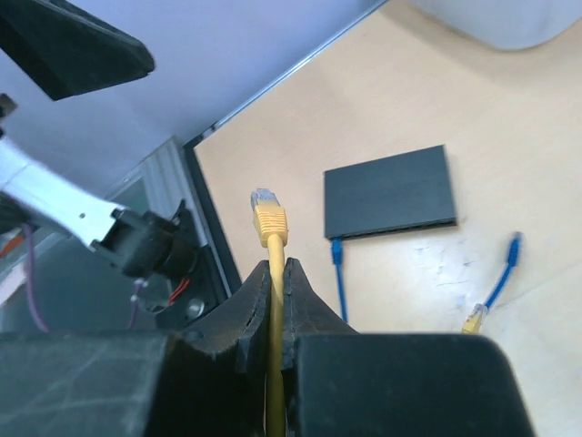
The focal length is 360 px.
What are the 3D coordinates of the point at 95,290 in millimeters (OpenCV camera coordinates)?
(-358, 126, 646)

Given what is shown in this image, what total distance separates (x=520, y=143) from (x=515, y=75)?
10.4cm

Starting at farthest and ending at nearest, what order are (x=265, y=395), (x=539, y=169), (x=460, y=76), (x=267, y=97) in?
(x=267, y=97), (x=460, y=76), (x=539, y=169), (x=265, y=395)

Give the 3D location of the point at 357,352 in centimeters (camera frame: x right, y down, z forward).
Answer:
(0.6, 1.2, 3.3)

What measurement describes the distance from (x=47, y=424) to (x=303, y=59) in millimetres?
708

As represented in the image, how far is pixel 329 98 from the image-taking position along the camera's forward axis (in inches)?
22.95

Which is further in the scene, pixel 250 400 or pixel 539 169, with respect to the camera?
pixel 539 169

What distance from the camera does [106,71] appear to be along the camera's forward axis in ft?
0.538

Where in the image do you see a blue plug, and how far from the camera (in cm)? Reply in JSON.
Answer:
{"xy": [335, 247], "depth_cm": 45.7}

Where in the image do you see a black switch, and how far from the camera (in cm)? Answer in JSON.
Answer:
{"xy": [388, 191], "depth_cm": 44.4}

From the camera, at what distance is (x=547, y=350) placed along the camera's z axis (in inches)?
13.11

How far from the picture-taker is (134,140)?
0.703 meters

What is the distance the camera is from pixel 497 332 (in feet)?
1.166

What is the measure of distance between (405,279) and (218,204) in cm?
32.7

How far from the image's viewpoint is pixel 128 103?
0.643 metres

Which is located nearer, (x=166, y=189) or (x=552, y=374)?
(x=552, y=374)

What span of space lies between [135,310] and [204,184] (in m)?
0.237

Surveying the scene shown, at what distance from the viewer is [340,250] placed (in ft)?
1.495

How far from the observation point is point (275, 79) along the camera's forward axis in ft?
2.229
